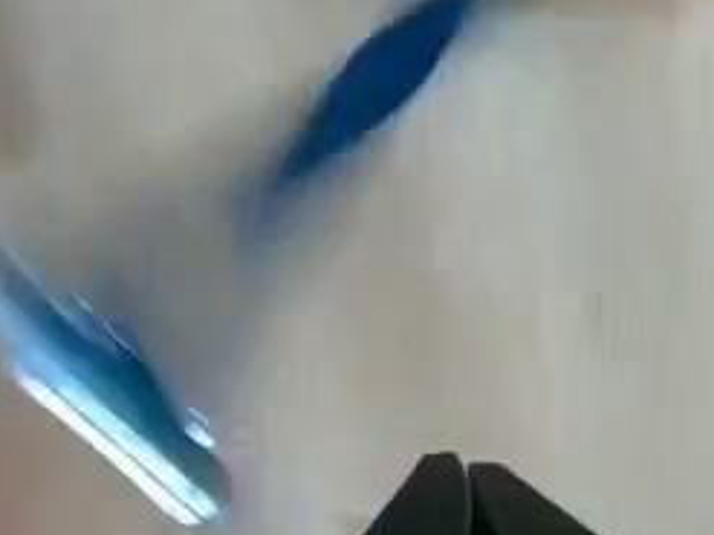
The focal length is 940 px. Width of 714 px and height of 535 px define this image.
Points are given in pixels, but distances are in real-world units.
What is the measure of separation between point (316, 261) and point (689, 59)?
7.5 centimetres

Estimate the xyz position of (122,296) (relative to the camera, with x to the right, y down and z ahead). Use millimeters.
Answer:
(-42, 5, 169)

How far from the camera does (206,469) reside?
17.4 cm

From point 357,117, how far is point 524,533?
9.8cm

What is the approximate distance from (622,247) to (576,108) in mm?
26

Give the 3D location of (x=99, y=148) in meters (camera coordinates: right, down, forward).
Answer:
(-0.045, -0.020, 0.166)

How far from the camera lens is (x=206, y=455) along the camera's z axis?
0.173m

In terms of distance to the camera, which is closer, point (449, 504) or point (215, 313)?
point (449, 504)

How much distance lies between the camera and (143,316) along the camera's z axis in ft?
0.557

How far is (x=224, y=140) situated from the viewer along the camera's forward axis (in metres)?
0.166

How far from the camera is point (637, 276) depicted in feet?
0.559

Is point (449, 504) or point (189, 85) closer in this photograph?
point (449, 504)

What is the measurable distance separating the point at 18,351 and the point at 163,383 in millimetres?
27

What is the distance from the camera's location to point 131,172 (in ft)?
0.547

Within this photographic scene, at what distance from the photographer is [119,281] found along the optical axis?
169 millimetres

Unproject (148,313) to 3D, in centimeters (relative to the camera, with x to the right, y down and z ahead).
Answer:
(-3.7, 0.9, 17.0)

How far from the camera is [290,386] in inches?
6.77

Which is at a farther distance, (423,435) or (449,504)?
(423,435)

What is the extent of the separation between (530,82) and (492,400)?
0.189 feet

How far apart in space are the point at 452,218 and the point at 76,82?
0.069 m

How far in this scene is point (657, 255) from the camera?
0.170 m
